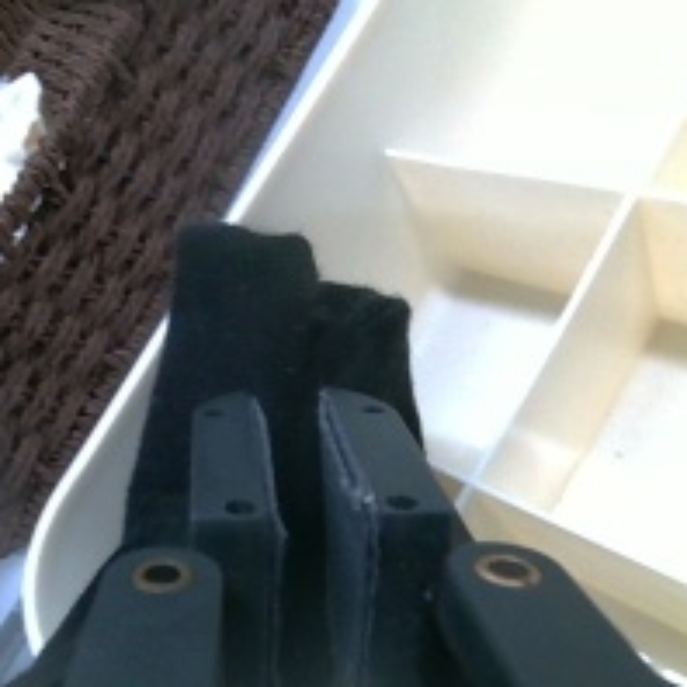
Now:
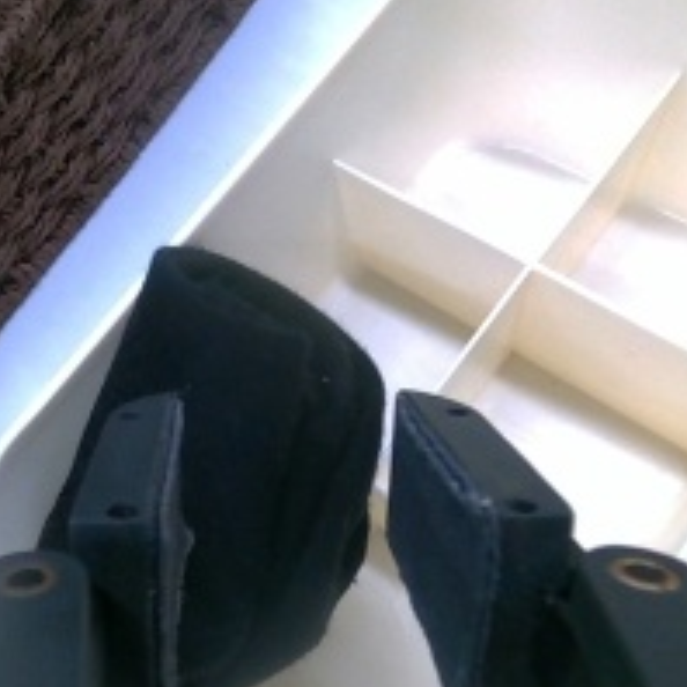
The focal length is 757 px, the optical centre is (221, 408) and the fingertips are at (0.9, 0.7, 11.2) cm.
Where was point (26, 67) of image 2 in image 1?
[79, 155]
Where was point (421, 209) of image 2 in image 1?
[493, 173]
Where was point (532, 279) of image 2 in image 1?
[642, 211]
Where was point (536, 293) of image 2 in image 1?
[655, 229]
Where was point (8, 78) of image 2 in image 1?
[64, 168]
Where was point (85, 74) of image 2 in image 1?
[143, 152]
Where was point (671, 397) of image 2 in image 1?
out of view
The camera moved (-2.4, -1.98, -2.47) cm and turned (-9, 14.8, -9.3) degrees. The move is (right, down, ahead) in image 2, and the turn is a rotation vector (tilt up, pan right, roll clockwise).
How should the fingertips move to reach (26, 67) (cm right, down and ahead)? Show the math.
Match in image 1: (79, 155)
Lens distortion: small
With the camera's turn undone = (79, 155) rotated by (9, -14.8, 9.3) degrees = (-95, -55)
Parallax in y = -55 − 67 = -122 px
Pixels from centre = -55 − 408 = -463 px
Depth = (focal length × move down − pixels from centre × move ahead) ÷ parallax = (757 × (-1.98) − (-463) × (-2.47)) ÷ (-122) = (-1498.86 − 1143.61) ÷ (-122) = -2642.47 ÷ (-122) = 21.7 cm
Right of the camera = (x − centre x) × depth ÷ focal length = (26 − 221) × 21.7 ÷ 757 = -5.6 cm
Down from the camera = (y − centre y) × depth ÷ focal length = (67 − 408) × 21.7 ÷ 757 = -9.8 cm
Offset = (right, down, depth) − fingertips = (-5.6, -9.8, 21.7) − (0.9, 0.7, 11.2) = (-6.5, -10.5, 10.5) cm
Between the fingers? no
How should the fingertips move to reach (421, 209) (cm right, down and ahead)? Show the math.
Match in image 1: (493, 173)
Lens distortion: small
With the camera's turn undone = (493, 173) rotated by (9, -14.8, 9.3) degrees = (339, 87)
Parallax in y = 87 − 209 = -122 px
Pixels from centre = 87 − 408 = -321 px
Depth = (focal length × move down − pixels from centre × move ahead) ÷ parallax = (757 × (-1.98) − (-321) × (-2.47)) ÷ (-122) = (-1498.86 − 792.87) ÷ (-122) = -2291.73 ÷ (-122) = 18.8 cm
Right of the camera = (x − centre x) × depth ÷ focal length = (421 − 221) × 18.8 ÷ 757 = 5.0 cm
Down from the camera = (y − centre y) × depth ÷ focal length = (209 − 408) × 18.8 ÷ 757 = -4.9 cm
Offset = (right, down, depth) − fingertips = (5.0, -4.9, 18.8) − (0.9, 0.7, 11.2) = (4.1, -5.6, 7.6) cm
Between the fingers? no
